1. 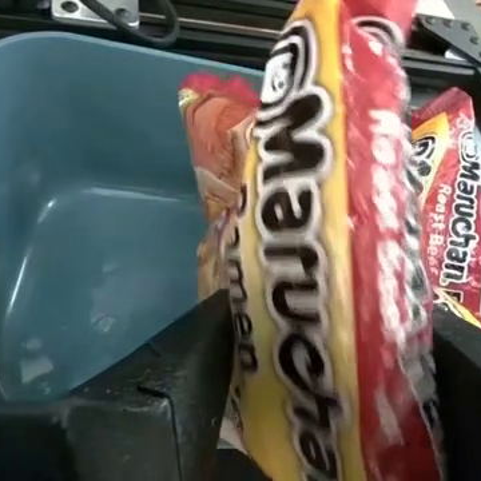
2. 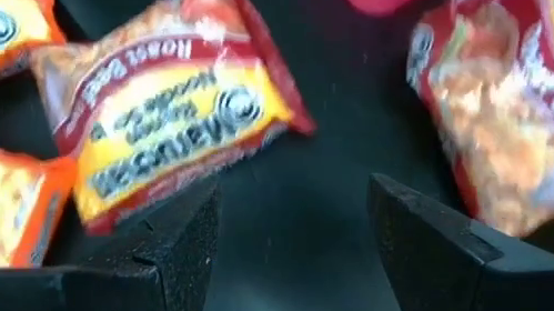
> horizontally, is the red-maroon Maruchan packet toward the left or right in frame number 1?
right
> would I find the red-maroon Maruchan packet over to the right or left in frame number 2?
right
